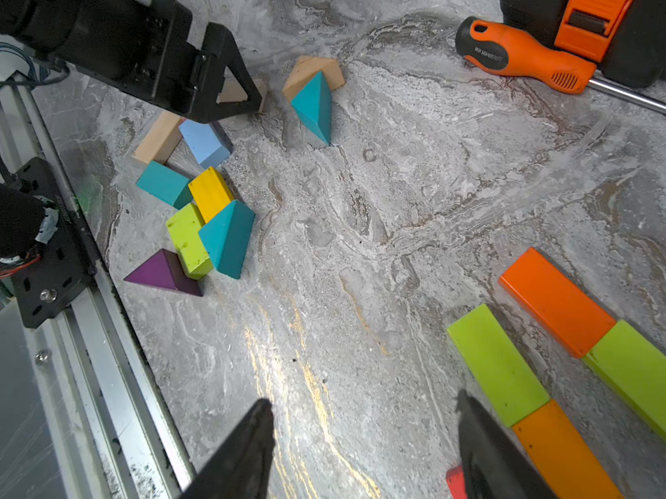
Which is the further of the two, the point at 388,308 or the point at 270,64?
the point at 270,64

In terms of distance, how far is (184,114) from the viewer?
0.855ft

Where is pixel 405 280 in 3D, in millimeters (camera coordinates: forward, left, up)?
(234, -54, -21)

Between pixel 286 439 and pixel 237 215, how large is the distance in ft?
0.527

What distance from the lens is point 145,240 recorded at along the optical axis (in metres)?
0.332

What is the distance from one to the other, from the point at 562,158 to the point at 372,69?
0.186m

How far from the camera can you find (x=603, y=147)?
213mm

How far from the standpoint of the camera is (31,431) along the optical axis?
0.986 ft

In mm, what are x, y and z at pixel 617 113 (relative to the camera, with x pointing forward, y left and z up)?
(216, -215, 96)

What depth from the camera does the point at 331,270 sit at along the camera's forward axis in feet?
0.841

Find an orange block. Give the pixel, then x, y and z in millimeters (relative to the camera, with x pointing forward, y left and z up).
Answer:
(556,301), at (184, -137, -30)

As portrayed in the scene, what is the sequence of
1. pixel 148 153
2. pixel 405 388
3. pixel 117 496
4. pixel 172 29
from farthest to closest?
pixel 148 153 → pixel 117 496 → pixel 172 29 → pixel 405 388

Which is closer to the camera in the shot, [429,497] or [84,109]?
[429,497]

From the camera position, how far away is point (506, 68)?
24.1cm

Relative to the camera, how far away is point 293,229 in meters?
0.279

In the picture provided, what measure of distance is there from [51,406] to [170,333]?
4.53 inches

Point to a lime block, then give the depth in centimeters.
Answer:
[656, 385], 15.7 centimeters

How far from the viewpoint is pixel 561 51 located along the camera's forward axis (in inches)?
8.84

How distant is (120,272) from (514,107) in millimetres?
380
